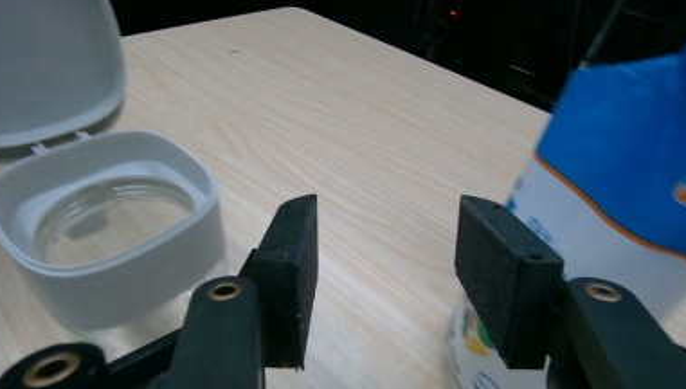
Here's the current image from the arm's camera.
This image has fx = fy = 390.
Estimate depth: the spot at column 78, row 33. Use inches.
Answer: 6.8 in
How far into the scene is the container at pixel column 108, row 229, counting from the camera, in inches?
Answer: 10.8 in
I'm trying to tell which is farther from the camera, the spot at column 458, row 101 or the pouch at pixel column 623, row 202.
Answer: The spot at column 458, row 101
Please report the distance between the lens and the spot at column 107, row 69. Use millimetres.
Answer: 185 mm
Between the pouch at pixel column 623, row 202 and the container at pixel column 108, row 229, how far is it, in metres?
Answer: 0.294 m
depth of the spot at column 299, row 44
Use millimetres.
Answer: 563 mm
